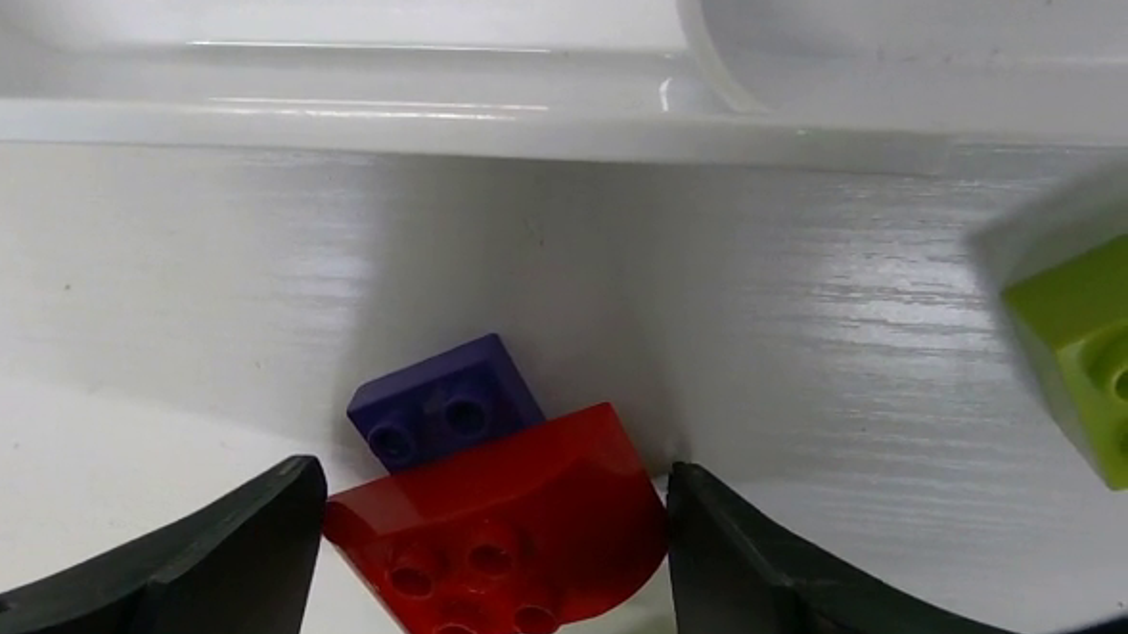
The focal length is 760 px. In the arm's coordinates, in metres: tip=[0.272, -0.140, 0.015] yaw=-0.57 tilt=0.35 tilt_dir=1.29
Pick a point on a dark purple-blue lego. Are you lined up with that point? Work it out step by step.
Dark purple-blue lego: at (466, 397)
Where the gripper would land: (484, 477)
Offset right in the image ≈ -0.001 m
Offset up in the image ≈ 0.024 m
Image right, in the arm's axes = (cos(yaw), sin(yaw)) = (cos(-0.57), sin(-0.57)) = (0.842, -0.540)
Image up, in the arm's axes = (-sin(yaw), cos(yaw)) = (0.540, 0.842)
Move = offset right × image right + offset up × image up = -0.001 × (0.842, -0.540) + 0.024 × (0.540, 0.842) = (0.012, 0.021) m
Goal = tip + move = (0.272, -0.140) + (0.012, 0.021) = (0.284, -0.119) m
Length of the move = √(0.012² + 0.021²) = 0.024 m
Lined up (within 0.02 m)? 0.024 ≥ 0.02, so no
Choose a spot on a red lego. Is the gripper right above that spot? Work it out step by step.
Red lego: at (521, 535)
Where the gripper would land: (484, 477)
Offset right in the image ≈ 0.010 m
Offset up in the image ≈ 0.007 m, ignoring height (the point only appears below the landing spot because of the viewpoint)
Image right, in the arm's axes = (cos(yaw), sin(yaw)) = (cos(-0.57), sin(-0.57)) = (0.842, -0.540)
Image up, in the arm's axes = (-sin(yaw), cos(yaw)) = (0.540, 0.842)
Move = offset right × image right + offset up × image up = 0.010 × (0.842, -0.540) + 0.007 × (0.540, 0.842) = (0.012, 0.000) m
Goal = tip + move = (0.272, -0.140) + (0.012, 0.000) = (0.284, -0.140) m
Length of the move = √(0.012² + 0.000²) = 0.012 m
Lined up (within 0.02 m)? 0.012 < 0.02, so yes
